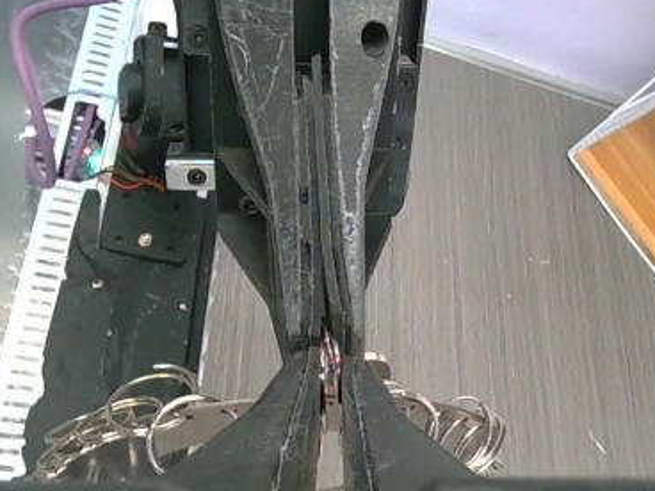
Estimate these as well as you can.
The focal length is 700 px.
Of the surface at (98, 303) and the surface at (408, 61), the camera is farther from the surface at (98, 303).
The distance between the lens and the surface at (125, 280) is 54 centimetres.
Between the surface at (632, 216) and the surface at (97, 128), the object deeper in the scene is the surface at (632, 216).
